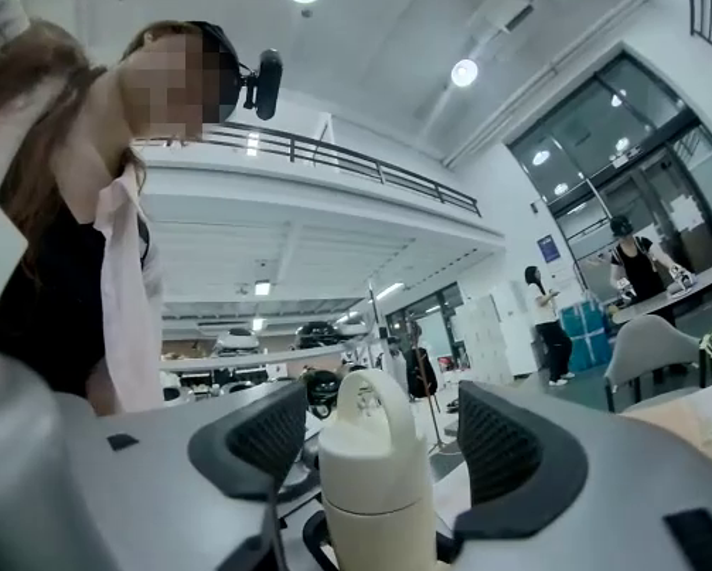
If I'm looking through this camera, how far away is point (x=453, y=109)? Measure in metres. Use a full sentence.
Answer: Looking through the camera, point (x=453, y=109) is about 3.48 m away.
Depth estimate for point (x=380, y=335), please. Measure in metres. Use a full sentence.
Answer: Point (x=380, y=335) appears at a camera distance of 1.82 m.
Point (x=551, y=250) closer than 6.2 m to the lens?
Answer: Yep.
